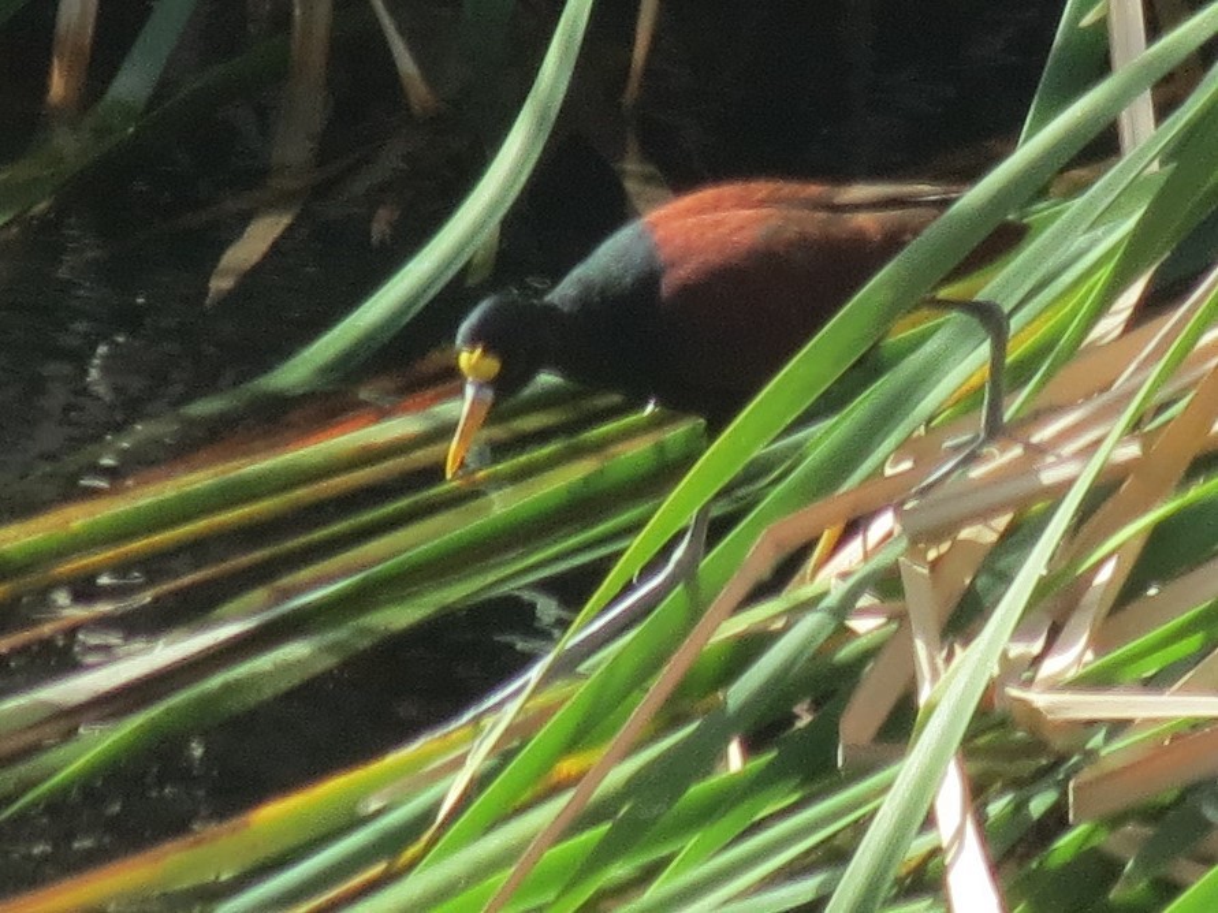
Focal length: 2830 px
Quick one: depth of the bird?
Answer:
Roughly 82.8cm.
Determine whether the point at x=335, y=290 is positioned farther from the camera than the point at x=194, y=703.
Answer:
Yes.
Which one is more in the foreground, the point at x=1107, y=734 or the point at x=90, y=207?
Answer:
The point at x=1107, y=734.
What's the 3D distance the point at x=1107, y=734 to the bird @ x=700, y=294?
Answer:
Roughly 20.7cm.
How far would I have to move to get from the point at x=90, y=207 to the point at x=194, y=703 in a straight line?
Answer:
Roughly 41.3cm.
